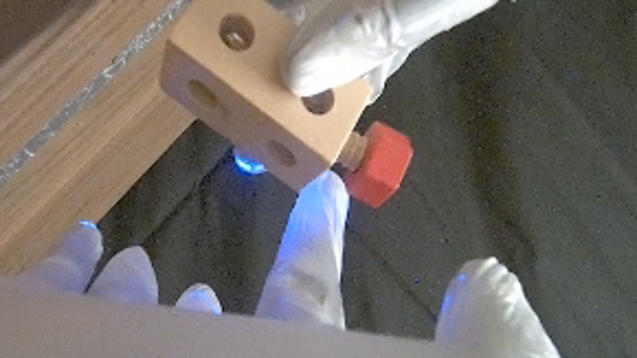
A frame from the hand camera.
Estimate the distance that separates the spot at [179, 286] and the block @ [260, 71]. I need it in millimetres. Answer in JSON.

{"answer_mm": 413}

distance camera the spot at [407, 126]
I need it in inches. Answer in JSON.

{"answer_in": 26.9}

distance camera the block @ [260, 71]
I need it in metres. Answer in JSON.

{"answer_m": 0.159}

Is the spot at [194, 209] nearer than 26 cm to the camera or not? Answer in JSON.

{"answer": false}

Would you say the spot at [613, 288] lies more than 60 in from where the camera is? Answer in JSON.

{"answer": false}

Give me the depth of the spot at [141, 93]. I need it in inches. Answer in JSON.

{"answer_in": 14.4}

